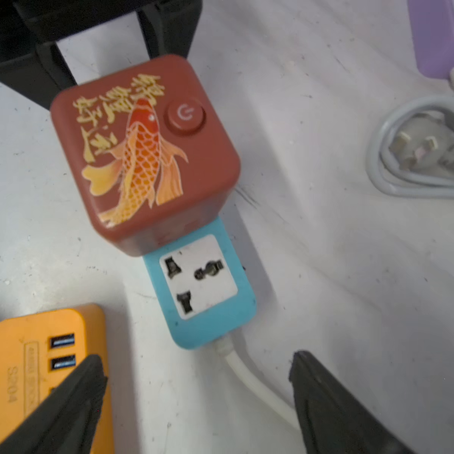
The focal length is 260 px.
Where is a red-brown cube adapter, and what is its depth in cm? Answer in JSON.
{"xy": [153, 158], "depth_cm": 8.7}
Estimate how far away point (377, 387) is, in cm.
15.5
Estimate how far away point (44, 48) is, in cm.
10.8
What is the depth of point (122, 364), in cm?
15.5
